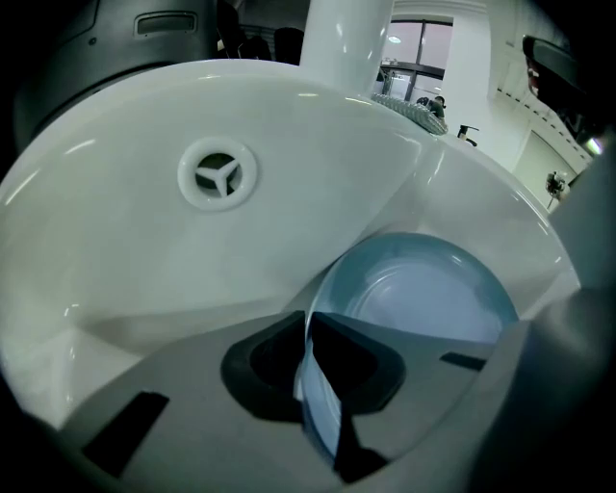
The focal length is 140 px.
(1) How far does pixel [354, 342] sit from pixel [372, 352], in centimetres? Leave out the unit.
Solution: 1.2
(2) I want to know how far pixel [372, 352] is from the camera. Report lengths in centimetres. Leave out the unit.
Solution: 5.0
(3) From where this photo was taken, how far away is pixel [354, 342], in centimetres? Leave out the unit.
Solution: 6.1
